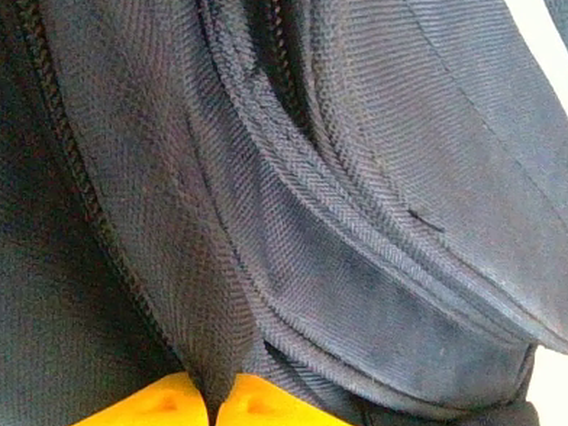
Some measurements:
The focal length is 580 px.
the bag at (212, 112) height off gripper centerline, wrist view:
Up by 0.040 metres
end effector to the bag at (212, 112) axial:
0.030 metres
